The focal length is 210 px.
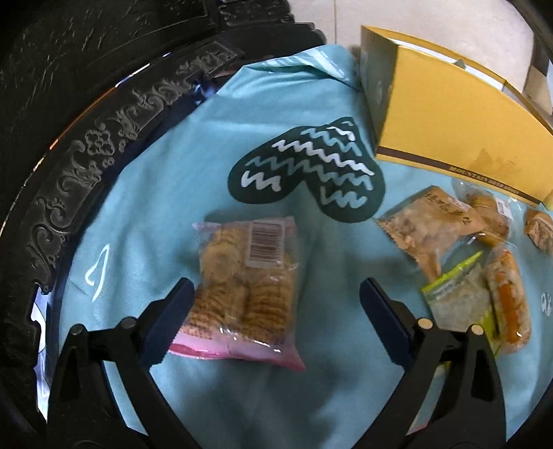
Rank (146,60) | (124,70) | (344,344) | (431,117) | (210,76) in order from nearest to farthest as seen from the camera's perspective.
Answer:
(344,344) → (431,117) → (124,70) → (146,60) → (210,76)

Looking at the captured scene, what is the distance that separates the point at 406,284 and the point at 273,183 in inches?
5.51

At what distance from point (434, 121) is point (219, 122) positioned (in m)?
0.25

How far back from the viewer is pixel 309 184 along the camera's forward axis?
0.18 m

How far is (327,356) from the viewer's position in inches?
4.34

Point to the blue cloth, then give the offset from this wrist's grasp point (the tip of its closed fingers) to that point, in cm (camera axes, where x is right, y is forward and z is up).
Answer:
[145, 180], offset (-13.2, 5.4, 7.6)

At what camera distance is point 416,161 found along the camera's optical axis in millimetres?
178

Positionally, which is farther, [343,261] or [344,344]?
[343,261]

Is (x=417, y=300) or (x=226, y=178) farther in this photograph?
(x=226, y=178)

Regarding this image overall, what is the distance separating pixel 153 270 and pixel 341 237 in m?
0.15

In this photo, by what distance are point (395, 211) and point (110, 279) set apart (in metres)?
0.24

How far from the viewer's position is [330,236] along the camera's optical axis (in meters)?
0.16

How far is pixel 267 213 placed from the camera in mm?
173

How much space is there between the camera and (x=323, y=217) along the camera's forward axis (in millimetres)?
165

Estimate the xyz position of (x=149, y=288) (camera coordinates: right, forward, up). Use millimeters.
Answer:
(-99, 140, -54)

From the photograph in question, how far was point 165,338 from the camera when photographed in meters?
0.07

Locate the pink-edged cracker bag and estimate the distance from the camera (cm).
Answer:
[244,292], 10.7 cm

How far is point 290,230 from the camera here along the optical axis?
0.12 m

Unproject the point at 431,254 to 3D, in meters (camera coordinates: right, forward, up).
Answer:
(0.107, 0.116, -0.023)
